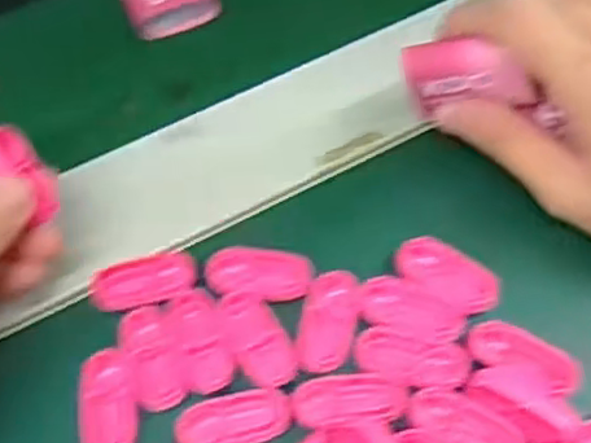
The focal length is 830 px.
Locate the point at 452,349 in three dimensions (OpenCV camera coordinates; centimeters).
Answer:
(5.0, 4.1, 27.1)

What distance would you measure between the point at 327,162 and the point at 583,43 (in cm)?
10.0

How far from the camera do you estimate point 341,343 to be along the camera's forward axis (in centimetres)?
27.2

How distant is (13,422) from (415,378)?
13.9cm

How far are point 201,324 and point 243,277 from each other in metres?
0.022

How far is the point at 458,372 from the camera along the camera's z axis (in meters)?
0.267

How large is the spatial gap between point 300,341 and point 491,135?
0.100 meters

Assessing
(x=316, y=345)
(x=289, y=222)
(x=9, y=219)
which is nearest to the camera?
(x=9, y=219)

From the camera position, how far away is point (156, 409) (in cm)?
26.2

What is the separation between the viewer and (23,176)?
0.846ft

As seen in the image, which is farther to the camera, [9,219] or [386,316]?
[386,316]

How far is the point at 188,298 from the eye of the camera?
276 millimetres

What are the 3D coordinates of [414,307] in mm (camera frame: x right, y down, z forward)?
(39, 28, 278)

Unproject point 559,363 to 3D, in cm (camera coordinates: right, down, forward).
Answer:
(8.3, 4.5, 26.8)

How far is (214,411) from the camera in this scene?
25.9 centimetres

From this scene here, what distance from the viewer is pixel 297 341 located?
273mm

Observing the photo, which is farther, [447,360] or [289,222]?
[289,222]

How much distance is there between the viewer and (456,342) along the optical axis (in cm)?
27.2

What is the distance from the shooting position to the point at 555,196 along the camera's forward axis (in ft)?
0.945

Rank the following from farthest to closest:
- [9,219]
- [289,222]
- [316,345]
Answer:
[289,222], [316,345], [9,219]

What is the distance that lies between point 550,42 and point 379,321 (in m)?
0.104

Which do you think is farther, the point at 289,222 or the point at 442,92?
the point at 289,222

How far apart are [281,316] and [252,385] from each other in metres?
0.025
